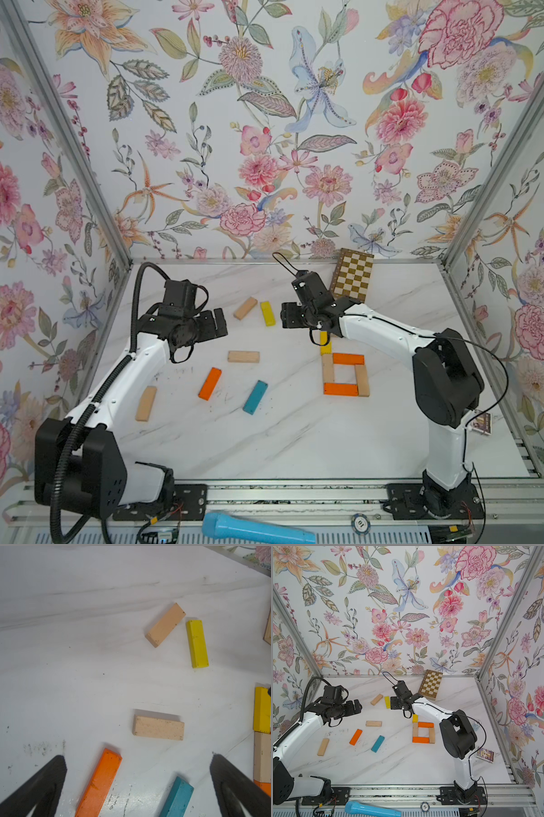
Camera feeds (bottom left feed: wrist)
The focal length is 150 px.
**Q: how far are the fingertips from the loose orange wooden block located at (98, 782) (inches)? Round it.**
Around 6 inches.

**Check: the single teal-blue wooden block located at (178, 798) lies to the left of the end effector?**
No.

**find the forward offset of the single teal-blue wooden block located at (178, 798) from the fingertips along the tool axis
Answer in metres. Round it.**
Around 0.07 metres.

